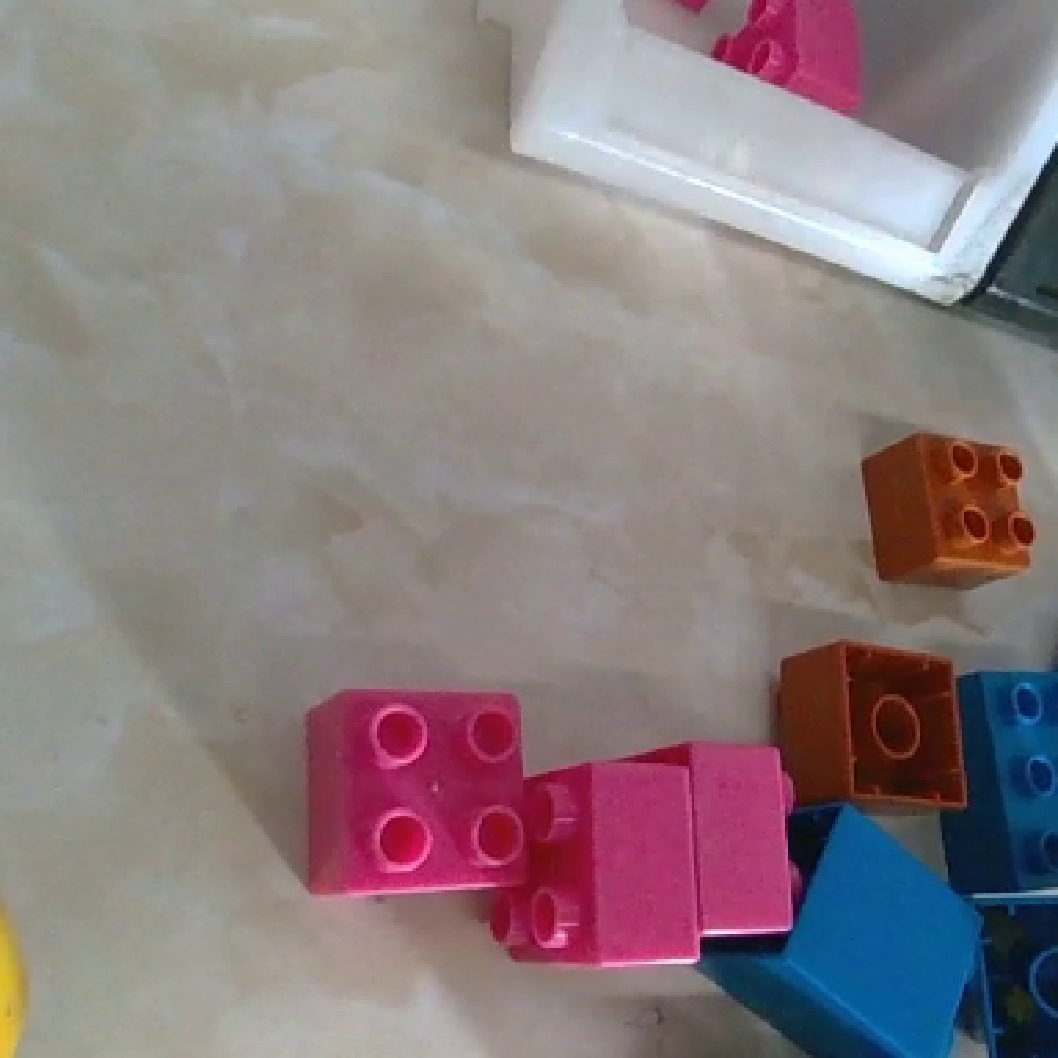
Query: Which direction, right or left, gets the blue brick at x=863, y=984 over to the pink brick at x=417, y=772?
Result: Left.
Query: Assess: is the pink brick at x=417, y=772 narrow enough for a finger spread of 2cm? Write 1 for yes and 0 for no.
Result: 0
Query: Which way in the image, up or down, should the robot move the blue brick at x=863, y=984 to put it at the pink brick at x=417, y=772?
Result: Up.
